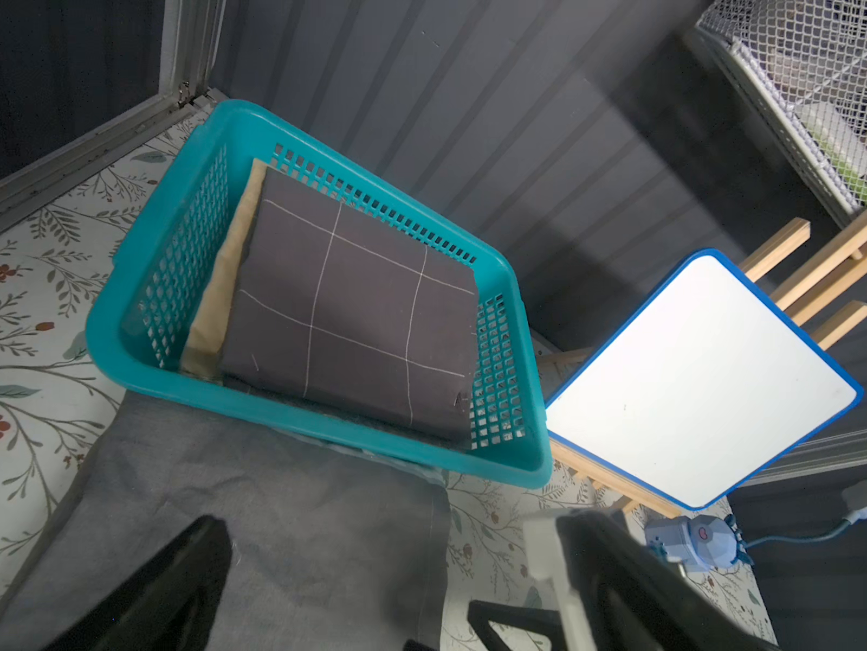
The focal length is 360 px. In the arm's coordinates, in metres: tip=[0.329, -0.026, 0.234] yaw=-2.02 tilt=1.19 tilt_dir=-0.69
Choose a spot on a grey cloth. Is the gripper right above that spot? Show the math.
Grey cloth: at (351, 321)
Going straight down, the gripper lands at: (226, 586)
Gap right in the image ≈ 0.046 m
Gap up in the image ≈ 0.183 m
Image right, in the arm's axes = (cos(yaw), sin(yaw)) = (cos(-2.02), sin(-2.02)) = (-0.434, -0.901)
Image up, in the arm's axes = (-sin(yaw), cos(yaw)) = (0.901, -0.434)
Move = gap right × image right + gap up × image up = 0.046 × (-0.434, -0.901) + 0.183 × (0.901, -0.434) = (0.145, -0.121) m
New position = tip + move = (0.329, -0.026) + (0.145, -0.121) = (0.474, -0.147) m
Length of the move = √(0.145² + (-0.121)²) = 0.189 m
Lined up (within 0.02 m)? 0.189 ≥ 0.02, so no
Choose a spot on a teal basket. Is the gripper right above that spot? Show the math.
Teal basket: at (146, 306)
Going straight down, the gripper lands at: (226, 586)
Gap right in the image ≈ -0.097 m
Gap up in the image ≈ 0.122 m
Image right, in the arm's axes = (cos(yaw), sin(yaw)) = (cos(-2.02), sin(-2.02)) = (-0.434, -0.901)
Image up, in the arm's axes = (-sin(yaw), cos(yaw)) = (0.901, -0.434)
Move = gap right × image right + gap up × image up = -0.097 × (-0.434, -0.901) + 0.122 × (0.901, -0.434) = (0.152, 0.034) m
New position = tip + move = (0.329, -0.026) + (0.152, 0.034) = (0.481, 0.008) m
Length of the move = √(0.152² + 0.034²) = 0.156 m
Lined up (within 0.02 m)? 0.156 ≥ 0.02, so no
